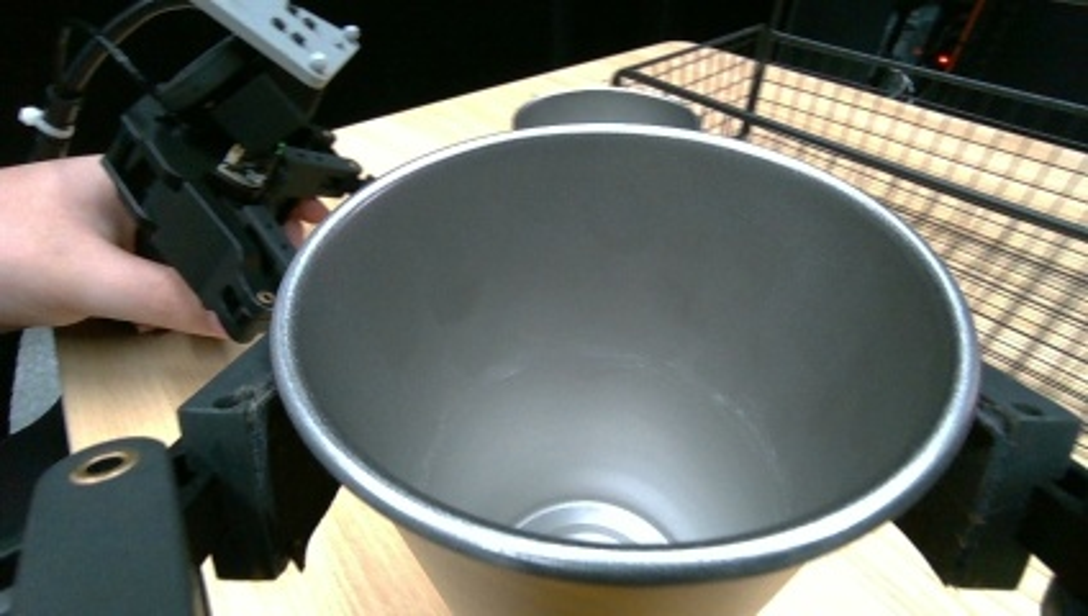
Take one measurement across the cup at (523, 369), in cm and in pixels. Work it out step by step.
Actual size ≈ 7.6 cm
Edges: (275, 369), (978, 369)
Size in the image = 978 - 275 = 703 px
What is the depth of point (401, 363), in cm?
9.5
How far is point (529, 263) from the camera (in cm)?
11.0
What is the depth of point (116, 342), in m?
0.25
